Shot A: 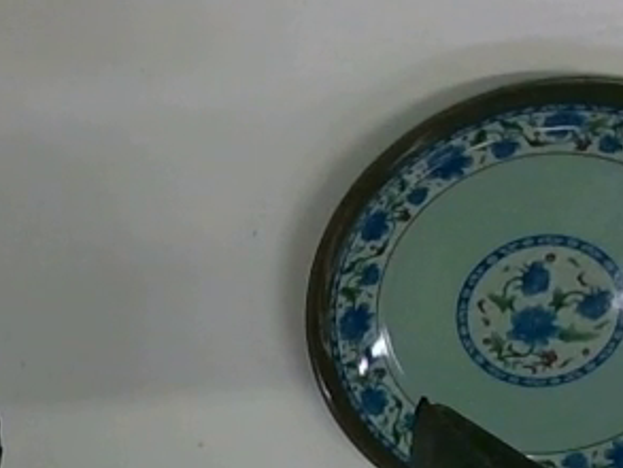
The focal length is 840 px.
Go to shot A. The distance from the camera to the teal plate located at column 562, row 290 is 269 millimeters.
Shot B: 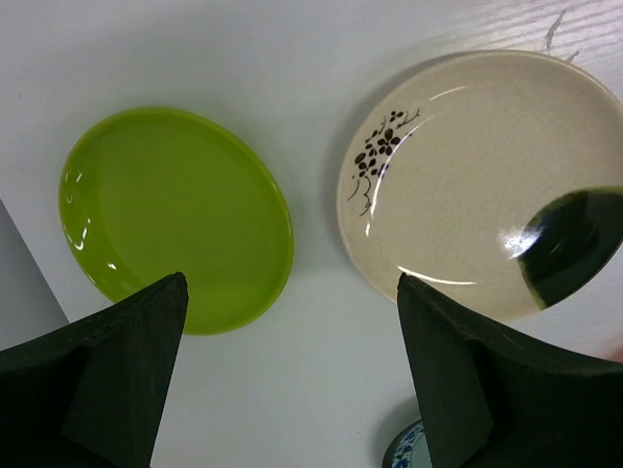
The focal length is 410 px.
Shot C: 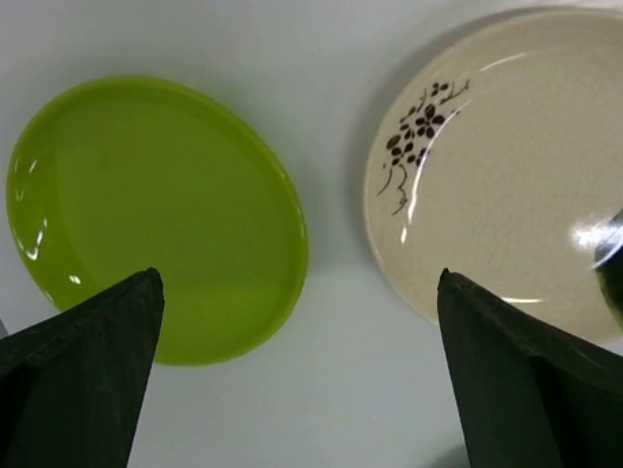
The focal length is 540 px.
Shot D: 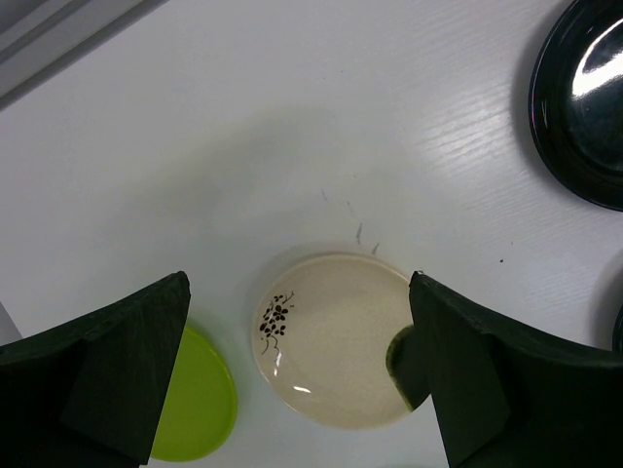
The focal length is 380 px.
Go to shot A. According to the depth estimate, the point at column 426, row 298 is 275 millimeters from the camera.
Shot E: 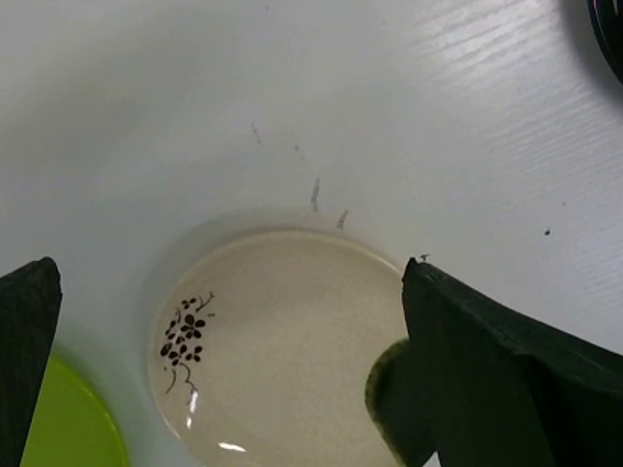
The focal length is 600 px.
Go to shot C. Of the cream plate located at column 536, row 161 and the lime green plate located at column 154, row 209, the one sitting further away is the lime green plate.
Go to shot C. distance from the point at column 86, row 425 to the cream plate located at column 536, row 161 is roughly 195 millimeters
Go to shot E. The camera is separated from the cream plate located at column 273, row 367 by 308 millimeters.
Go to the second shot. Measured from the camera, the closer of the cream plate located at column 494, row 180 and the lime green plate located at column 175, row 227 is the cream plate.
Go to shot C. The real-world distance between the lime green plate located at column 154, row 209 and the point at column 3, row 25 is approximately 107 millimeters.
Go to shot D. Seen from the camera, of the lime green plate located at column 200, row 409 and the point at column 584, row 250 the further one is the lime green plate located at column 200, row 409.
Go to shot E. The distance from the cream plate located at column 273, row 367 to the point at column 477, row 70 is 173 millimeters.
